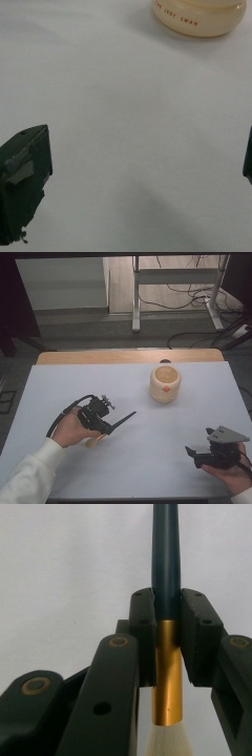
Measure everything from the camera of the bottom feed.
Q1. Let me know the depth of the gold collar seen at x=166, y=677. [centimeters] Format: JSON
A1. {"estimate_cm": 10.3}

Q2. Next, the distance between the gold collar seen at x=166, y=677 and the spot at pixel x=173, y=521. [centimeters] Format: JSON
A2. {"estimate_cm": 7.4}

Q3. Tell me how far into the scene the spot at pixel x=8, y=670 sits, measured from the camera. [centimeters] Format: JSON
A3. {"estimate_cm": 15.4}

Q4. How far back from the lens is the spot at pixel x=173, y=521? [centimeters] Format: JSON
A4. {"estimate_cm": 10.6}

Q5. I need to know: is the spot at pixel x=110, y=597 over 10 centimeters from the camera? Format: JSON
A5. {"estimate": true}

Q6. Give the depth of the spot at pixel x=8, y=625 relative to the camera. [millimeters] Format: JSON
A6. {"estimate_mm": 154}

